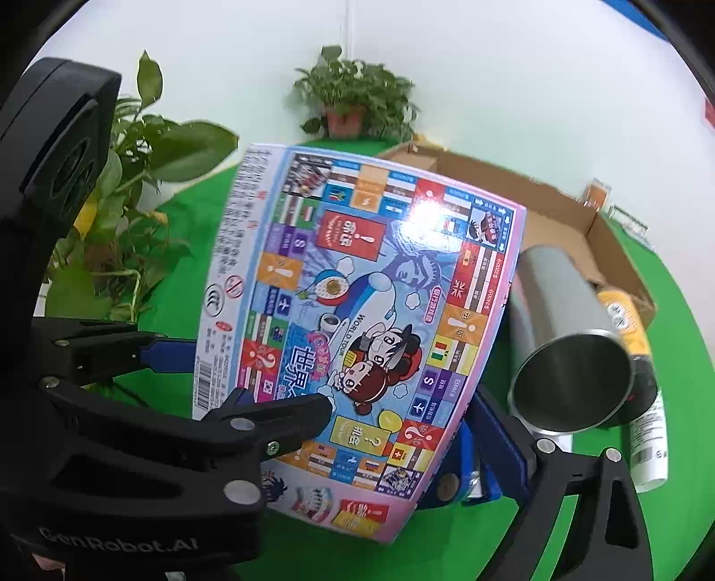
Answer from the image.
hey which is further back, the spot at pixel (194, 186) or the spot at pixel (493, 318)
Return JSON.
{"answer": "spot at pixel (194, 186)"}

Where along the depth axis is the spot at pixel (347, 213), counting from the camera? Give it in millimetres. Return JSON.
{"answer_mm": 98}

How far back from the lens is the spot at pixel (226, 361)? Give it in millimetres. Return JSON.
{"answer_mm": 110}

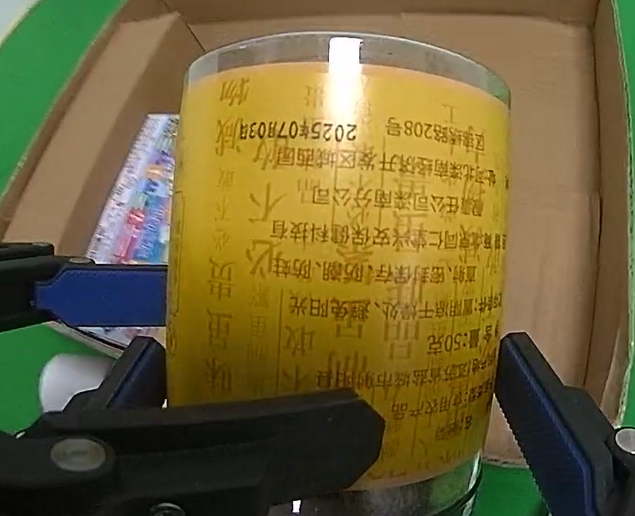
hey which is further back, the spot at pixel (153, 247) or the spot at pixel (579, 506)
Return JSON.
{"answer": "spot at pixel (153, 247)"}

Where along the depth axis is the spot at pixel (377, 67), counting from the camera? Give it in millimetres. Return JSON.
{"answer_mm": 90}

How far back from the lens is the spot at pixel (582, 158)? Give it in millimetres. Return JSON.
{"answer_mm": 336}

